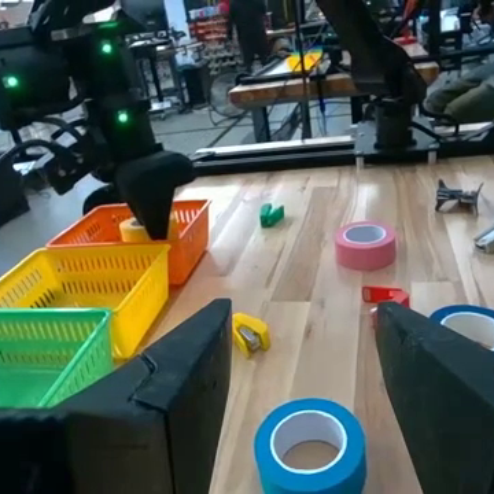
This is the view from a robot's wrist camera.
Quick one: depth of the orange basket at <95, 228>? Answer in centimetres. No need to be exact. 53
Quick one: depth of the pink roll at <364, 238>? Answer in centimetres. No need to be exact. 46
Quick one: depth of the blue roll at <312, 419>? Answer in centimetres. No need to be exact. 26
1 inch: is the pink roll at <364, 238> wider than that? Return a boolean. true
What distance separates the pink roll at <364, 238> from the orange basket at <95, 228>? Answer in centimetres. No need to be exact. 31
